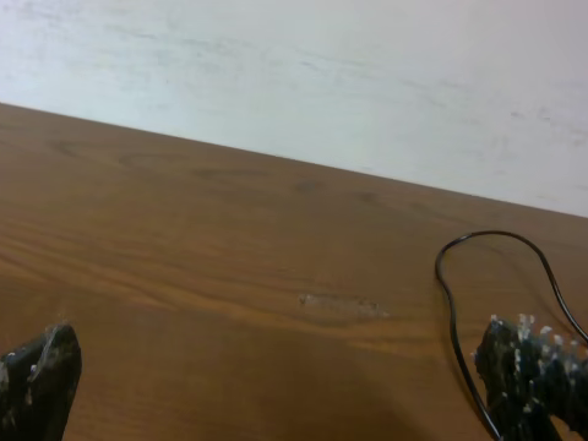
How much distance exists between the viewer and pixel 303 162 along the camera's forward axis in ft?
2.034

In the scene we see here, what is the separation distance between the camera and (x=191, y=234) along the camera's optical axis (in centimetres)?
40.8

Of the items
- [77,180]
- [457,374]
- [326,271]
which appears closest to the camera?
[457,374]

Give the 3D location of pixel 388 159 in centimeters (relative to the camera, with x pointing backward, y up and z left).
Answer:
(-62.0, 9.3, -14.5)

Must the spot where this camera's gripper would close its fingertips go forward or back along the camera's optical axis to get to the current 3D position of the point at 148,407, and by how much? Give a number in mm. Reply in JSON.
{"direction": "forward", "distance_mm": 152}

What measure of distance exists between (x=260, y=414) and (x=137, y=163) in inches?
14.77

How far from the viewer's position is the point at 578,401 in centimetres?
6.5

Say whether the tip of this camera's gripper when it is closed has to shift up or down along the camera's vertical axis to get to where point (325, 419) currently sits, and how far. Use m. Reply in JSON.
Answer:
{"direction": "down", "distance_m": 0.098}

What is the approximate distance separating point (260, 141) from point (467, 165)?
0.319m

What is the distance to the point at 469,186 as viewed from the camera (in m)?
0.636

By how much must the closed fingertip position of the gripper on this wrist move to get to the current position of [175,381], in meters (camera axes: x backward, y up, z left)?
(-0.172, -0.075, 0.075)

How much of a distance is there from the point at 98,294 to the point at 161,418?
12.3 centimetres

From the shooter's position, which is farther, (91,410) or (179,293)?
(179,293)

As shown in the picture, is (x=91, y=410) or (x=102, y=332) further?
(x=102, y=332)

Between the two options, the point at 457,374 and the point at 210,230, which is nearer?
the point at 457,374

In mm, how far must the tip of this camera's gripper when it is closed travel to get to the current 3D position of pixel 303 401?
201

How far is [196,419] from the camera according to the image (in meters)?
0.248

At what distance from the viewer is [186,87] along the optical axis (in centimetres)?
57.7

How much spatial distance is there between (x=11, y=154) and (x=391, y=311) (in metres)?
0.483

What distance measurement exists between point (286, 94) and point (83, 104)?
0.315 m

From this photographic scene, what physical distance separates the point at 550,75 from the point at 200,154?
1.619ft

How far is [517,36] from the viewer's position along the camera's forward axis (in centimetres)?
52.9

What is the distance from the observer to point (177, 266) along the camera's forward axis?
0.364m

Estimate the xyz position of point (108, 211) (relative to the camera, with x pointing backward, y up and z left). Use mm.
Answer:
(-415, 10, 199)

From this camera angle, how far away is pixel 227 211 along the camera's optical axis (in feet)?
1.511

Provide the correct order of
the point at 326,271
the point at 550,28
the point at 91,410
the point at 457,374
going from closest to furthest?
the point at 91,410
the point at 457,374
the point at 326,271
the point at 550,28

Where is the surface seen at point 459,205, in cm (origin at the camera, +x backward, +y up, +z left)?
(-59.6, 2.3, -24.3)
